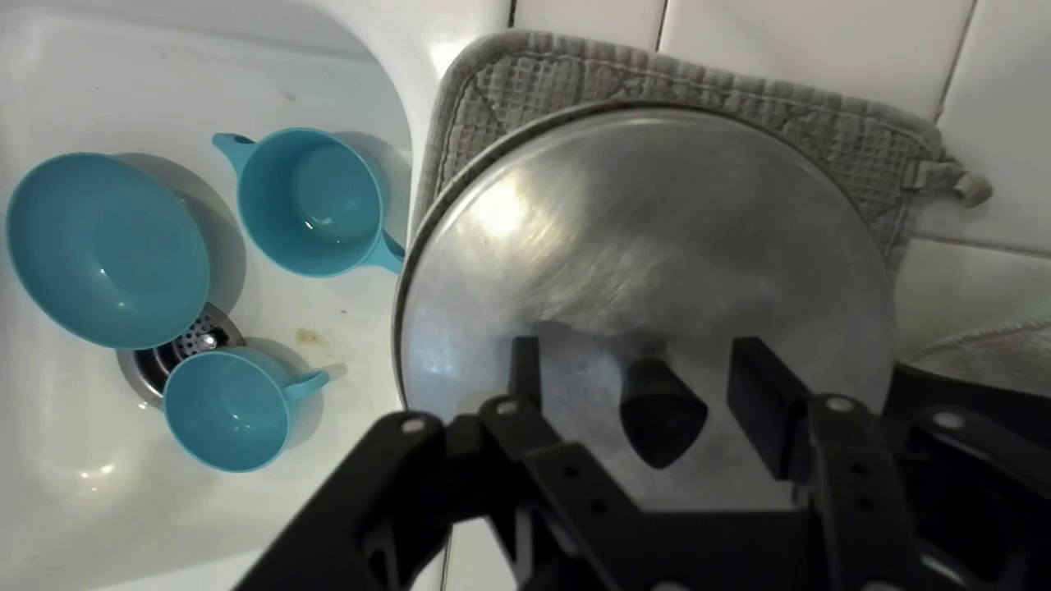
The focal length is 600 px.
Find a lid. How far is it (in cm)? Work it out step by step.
Location: (651, 239)
Opposite edges: (446, 209), (884, 395)
Span in the image = sqrt((884 - 446)^2 + (395 - 209)^2) = 476 px
Physical span ≈ 14.5 cm
Depth = focal length * physical span / span in the image = 600 * 14.5 / 476 = 18.3 cm
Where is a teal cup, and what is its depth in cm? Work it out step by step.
Location: (312, 181)
Opposite edges: (303, 129), (314, 276)
Span in the image = sqrt((314 - 303)^2 + (276 - 129)^2) = 147 px
Physical span ≈ 9.9 cm
Depth = focal length * physical span / span in the image = 600 * 9.9 / 147 = 40.4 cm
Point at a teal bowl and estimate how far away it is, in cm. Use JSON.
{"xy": [107, 251], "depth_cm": 46.0}
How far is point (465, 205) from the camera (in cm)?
17.7
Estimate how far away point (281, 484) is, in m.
0.53
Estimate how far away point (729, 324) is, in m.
0.18
